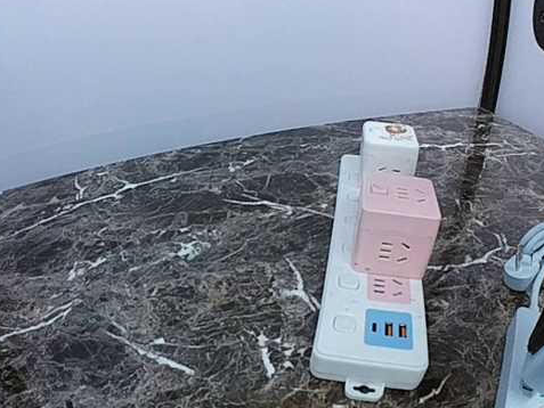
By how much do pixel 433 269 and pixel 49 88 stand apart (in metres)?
0.54

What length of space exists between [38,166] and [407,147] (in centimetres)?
51.1

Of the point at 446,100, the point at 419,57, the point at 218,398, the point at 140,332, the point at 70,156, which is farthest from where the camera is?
the point at 446,100

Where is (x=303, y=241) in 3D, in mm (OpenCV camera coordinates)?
(31, 36, 384)

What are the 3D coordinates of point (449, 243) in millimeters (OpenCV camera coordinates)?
(186, 39, 379)

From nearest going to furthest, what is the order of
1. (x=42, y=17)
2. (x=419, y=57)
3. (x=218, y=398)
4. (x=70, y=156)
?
(x=218, y=398) → (x=42, y=17) → (x=70, y=156) → (x=419, y=57)

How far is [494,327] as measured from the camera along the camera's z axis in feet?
0.93

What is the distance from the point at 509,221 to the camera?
41.0cm

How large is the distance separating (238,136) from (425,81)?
0.41 meters

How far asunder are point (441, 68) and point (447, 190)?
1.318ft

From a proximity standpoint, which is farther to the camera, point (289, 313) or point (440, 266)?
point (440, 266)

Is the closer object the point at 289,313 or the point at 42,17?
the point at 289,313

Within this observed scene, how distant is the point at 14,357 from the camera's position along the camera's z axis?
0.25 m

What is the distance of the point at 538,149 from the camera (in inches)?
23.63

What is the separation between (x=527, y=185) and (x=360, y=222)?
14.81 inches

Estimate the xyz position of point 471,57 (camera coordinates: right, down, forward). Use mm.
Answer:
(448, -327, 758)

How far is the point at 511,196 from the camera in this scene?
1.512 ft

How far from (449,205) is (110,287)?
1.262 feet

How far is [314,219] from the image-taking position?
41.5 cm

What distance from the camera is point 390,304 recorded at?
0.27m

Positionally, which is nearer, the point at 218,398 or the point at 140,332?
the point at 218,398

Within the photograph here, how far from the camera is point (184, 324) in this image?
11.55 inches

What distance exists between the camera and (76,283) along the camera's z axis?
12.97 inches
